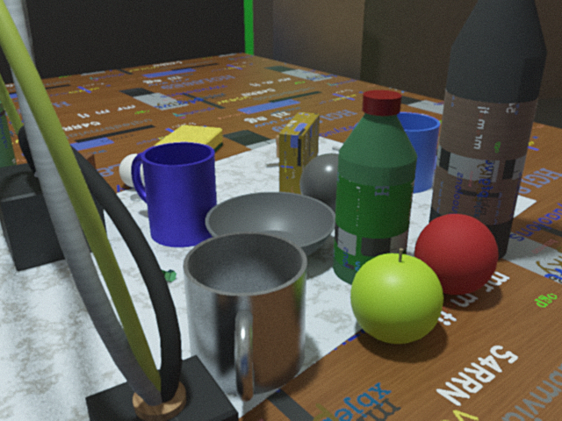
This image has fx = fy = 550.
Comparing how far the mug at pixel (176, 191) and the ball at pixel (457, 253) are from the camera, the nearer is the ball.
Measured from the camera, the spot at pixel (99, 201) is 33.4 centimeters away.
Between the box at pixel (297, 149) and the spot at pixel (127, 273), the one that comes first in depth is the spot at pixel (127, 273).
Seen from the camera, the spot at pixel (247, 198) lies further off than the spot at pixel (230, 397) by about 20.5 centimeters.
The front-to-back separation from the spot at pixel (204, 274) back to the spot at pixel (268, 154) is 37.8 centimeters.
From the viewpoint of this photo, the spot at pixel (92, 280) is 26.0 centimeters away.
